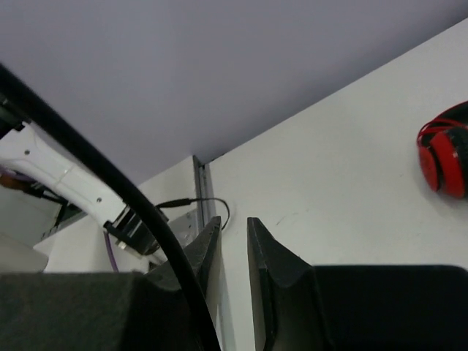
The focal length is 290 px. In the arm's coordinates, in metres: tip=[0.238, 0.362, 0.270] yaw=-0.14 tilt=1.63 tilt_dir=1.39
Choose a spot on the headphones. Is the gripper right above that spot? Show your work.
Headphones: pixel (442, 138)
Where the gripper would land: below the picture
Error right in the picture ~ 0.184 m
Error up in the picture ~ 0.191 m
Picture right, in the arm's axes = (cos(yaw), sin(yaw)) = (cos(-0.14), sin(-0.14)) = (0.990, -0.140)
Picture up, in the arm's axes = (-sin(yaw), cos(yaw)) = (0.140, 0.990)
Move = error right * picture right + error up * picture up = 0.184 * (0.990, -0.140) + 0.191 * (0.140, 0.990) = (0.209, 0.163) m
Target = tip + move = (0.238, 0.362) + (0.209, 0.163) = (0.447, 0.525) m
Length of the move = sqrt(0.209**2 + 0.163**2) = 0.265 m
Lined up (within 0.02 m)? 0.265 >= 0.02, so no
